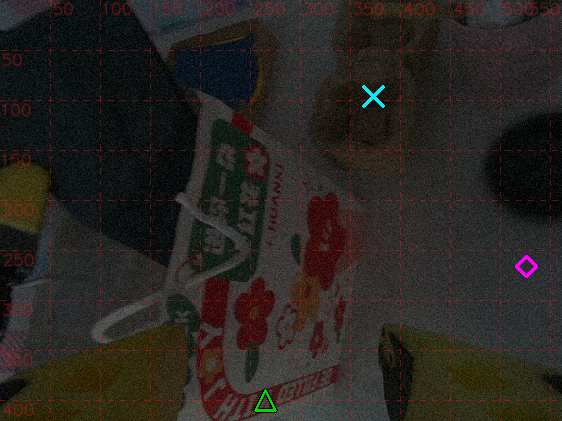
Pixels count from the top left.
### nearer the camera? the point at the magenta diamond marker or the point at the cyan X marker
The point at the magenta diamond marker

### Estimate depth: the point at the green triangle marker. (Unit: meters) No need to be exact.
0.25 m

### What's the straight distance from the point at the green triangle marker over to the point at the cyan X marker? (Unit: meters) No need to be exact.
0.32 m

